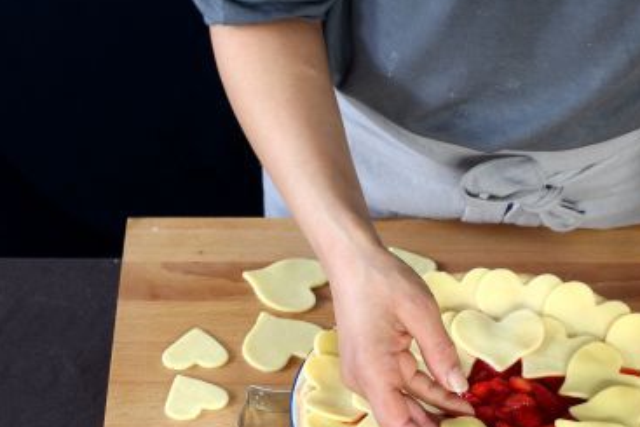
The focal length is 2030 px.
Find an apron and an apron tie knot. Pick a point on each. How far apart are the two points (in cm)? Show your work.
Apron: at (546, 180), depth ≈ 151.3 cm
Apron tie knot: at (517, 194), depth ≈ 151.8 cm
Offset across the image ≈ 2.4 cm
Depth offset = 151.8 − 151.3 = 0.5 cm
Straight-line distance = √(offset across the image² + depth offset²) = √(2.4² + 0.5²) = 2.5 cm
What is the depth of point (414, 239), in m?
1.545
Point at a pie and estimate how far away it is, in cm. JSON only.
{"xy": [529, 422], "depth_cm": 134.9}
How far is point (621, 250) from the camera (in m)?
1.549
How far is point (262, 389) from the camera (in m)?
1.414
